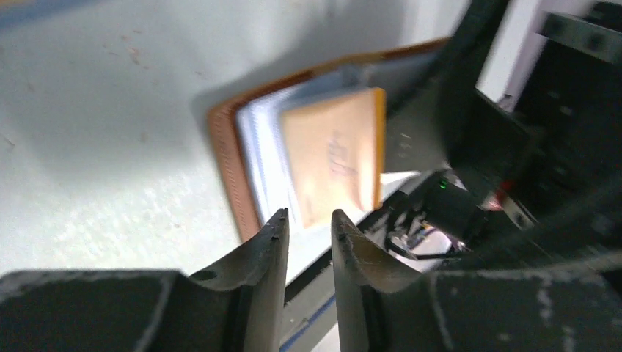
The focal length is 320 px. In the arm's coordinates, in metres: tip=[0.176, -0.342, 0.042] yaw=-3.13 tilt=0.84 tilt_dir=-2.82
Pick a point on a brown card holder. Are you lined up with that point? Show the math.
Brown card holder: pixel (221, 115)
Going straight down, the gripper lands at: (268, 189)
Gap right in the image ≈ -0.015 m
Gap up in the image ≈ 0.046 m
Image right, in the arm's axes = (cos(yaw), sin(yaw)) = (cos(-3.13), sin(-3.13)) = (-1.000, -0.012)
Image up, in the arm's axes = (-sin(yaw), cos(yaw)) = (0.012, -1.000)
Move = gap right × image right + gap up × image up = -0.015 × (-1.000, -0.012) + 0.046 × (0.012, -1.000) = (0.016, -0.046) m
New position = tip + move = (0.176, -0.342) + (0.016, -0.046) = (0.192, -0.388) m
Distance to move = √(0.016² + (-0.046)²) = 0.049 m
Lined up (within 0.02 m)? 0.049 ≥ 0.02, so no
